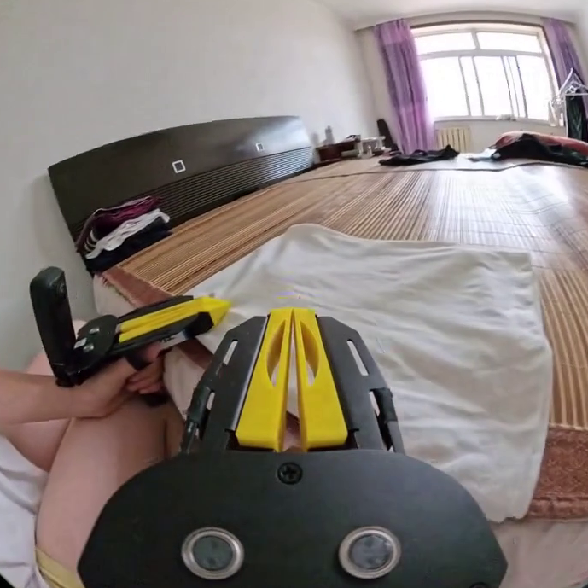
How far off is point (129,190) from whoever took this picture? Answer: About 48.5 inches.
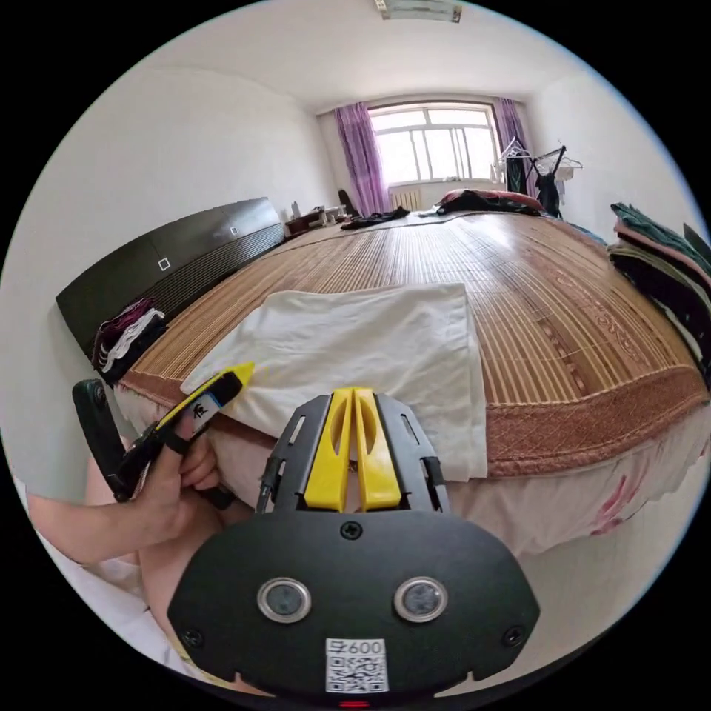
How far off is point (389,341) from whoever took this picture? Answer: About 11.5 inches.
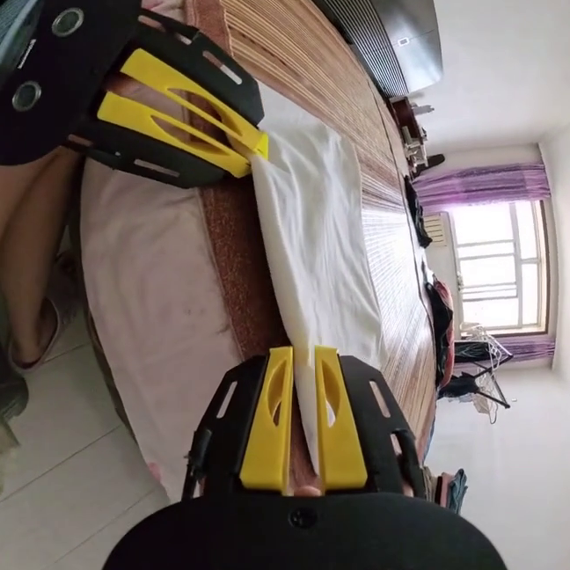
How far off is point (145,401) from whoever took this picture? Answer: About 9.3 inches.
